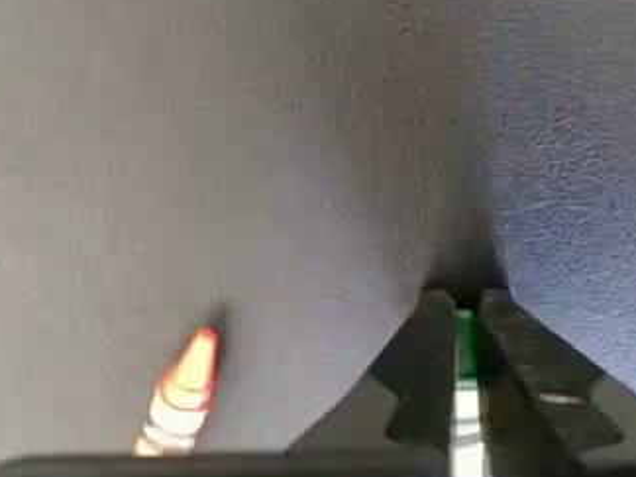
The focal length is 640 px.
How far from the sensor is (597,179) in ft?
0.289

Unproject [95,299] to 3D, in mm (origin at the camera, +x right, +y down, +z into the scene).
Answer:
(-37, 10, 115)

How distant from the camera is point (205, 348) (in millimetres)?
116

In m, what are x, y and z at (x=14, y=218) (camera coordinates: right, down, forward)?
(-0.048, -0.003, 0.110)

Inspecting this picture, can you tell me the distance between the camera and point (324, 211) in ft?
0.325

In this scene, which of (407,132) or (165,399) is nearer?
(407,132)

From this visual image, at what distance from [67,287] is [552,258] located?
0.265 feet

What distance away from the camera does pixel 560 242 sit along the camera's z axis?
9.4 cm

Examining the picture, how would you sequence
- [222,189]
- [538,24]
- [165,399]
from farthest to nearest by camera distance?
[165,399] → [222,189] → [538,24]

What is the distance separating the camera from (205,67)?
0.092 metres

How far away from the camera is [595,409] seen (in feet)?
0.214

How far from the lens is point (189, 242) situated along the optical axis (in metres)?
0.106

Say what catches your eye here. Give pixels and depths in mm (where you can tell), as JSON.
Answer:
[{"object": "orange crayon", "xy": [183, 381], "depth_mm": 120}, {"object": "thin green crayon", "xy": [464, 350]}]

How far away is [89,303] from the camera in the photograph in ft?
0.380

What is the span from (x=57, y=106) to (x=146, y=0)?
0.022 meters

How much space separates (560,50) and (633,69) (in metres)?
0.010

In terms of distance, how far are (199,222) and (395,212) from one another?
0.102ft

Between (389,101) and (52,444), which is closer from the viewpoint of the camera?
(389,101)
